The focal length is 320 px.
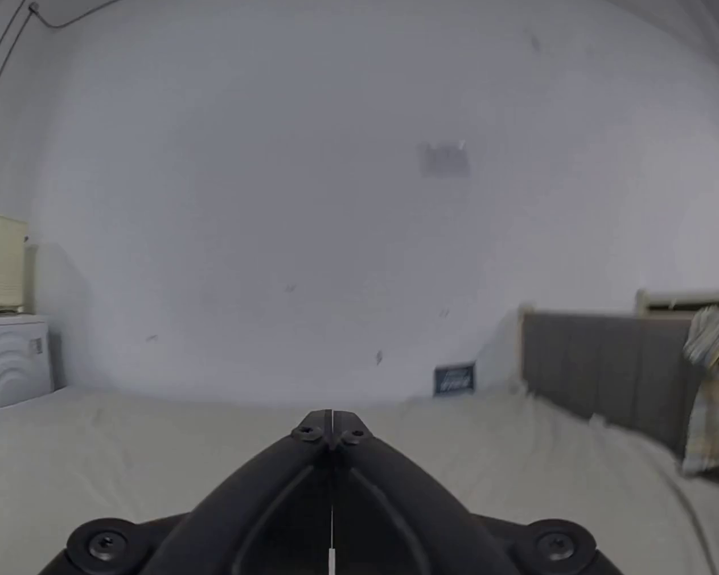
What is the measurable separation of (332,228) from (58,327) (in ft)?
5.046

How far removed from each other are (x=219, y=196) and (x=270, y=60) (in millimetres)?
749

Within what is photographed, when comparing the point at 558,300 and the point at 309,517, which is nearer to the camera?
the point at 309,517

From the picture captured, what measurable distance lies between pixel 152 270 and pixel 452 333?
1.312 m

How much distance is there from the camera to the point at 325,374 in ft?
4.082

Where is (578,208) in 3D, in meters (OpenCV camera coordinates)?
(1.068, -0.366, 1.318)

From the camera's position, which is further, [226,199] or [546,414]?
[226,199]

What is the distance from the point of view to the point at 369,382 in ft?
4.102

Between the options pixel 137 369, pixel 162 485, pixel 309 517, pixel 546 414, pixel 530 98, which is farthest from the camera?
pixel 530 98

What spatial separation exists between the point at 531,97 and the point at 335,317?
4.815 feet

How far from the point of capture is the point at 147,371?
1209mm

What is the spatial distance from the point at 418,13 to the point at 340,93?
0.727m

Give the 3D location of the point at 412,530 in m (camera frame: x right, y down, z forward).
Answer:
(0.012, 0.050, 0.054)

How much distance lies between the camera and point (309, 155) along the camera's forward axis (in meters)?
1.279

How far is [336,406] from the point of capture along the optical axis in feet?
4.062

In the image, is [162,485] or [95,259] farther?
[95,259]

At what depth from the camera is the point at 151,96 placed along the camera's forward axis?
4.160 ft

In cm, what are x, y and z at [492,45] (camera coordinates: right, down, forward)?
(75.0, -127.4, 132.7)

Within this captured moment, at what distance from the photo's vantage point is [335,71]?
4.247 ft

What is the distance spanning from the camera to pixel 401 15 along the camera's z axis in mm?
1315

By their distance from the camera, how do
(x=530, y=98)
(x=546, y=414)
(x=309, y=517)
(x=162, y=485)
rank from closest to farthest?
(x=309, y=517), (x=162, y=485), (x=546, y=414), (x=530, y=98)

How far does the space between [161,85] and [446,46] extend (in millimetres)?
1510

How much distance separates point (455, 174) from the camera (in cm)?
129.9
